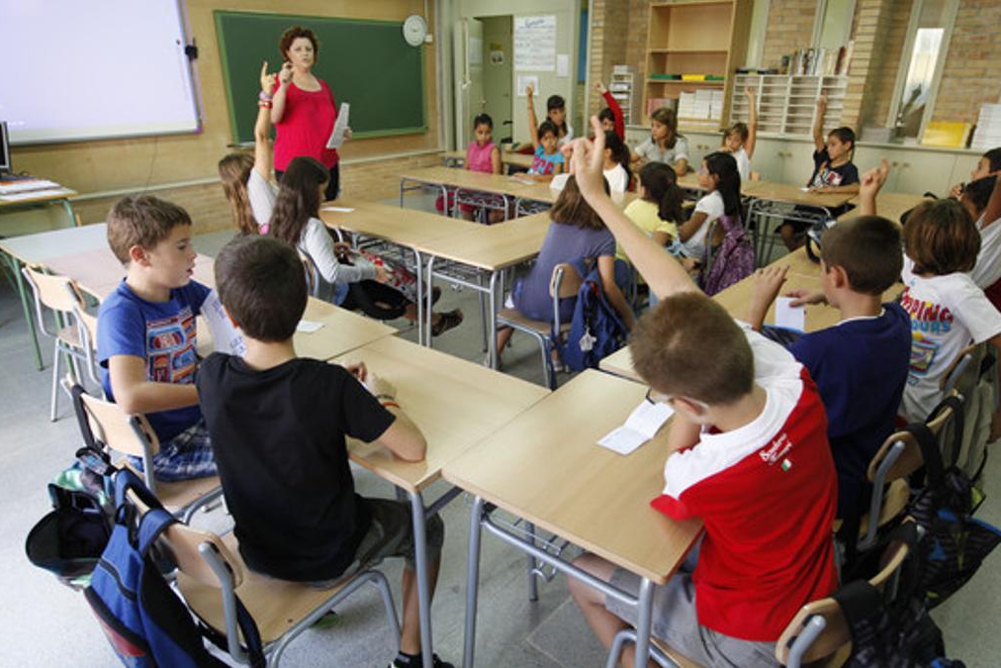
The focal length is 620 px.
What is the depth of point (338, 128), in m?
4.33
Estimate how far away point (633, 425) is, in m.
1.54
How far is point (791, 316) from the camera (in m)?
2.25
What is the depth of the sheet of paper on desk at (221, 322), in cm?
193.5
